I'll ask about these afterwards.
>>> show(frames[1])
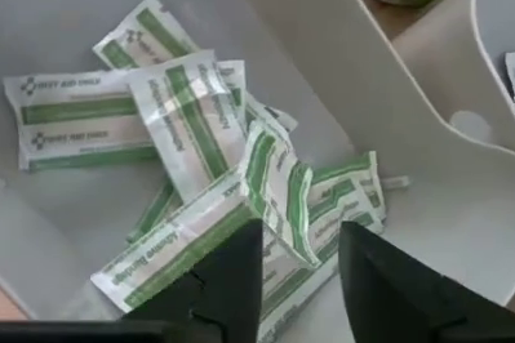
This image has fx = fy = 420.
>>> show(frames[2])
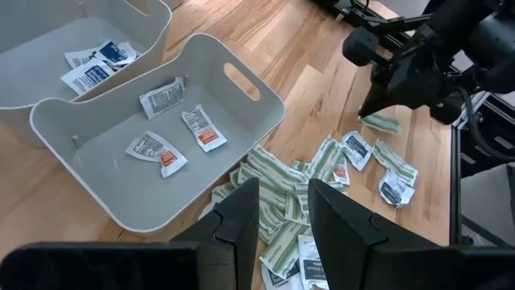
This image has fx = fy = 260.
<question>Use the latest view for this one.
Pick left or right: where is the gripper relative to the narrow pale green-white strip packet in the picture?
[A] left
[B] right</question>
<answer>A</answer>
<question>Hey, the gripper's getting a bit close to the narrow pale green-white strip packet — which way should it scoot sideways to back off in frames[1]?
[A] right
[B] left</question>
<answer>A</answer>
